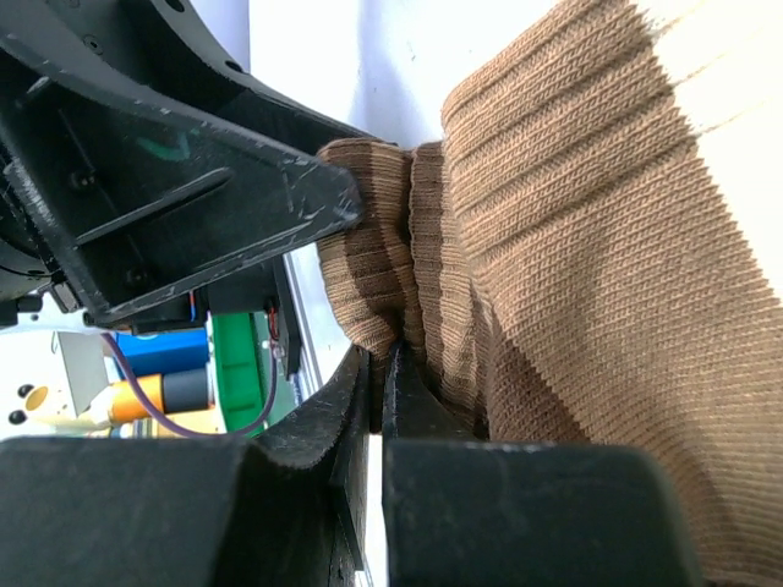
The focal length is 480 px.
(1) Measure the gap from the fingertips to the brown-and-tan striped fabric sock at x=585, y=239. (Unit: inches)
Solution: 3.5 inches in a straight line.
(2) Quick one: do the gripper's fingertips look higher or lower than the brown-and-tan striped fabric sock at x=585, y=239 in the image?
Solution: In the image, the gripper's fingertips appear lower than the brown-and-tan striped fabric sock at x=585, y=239.
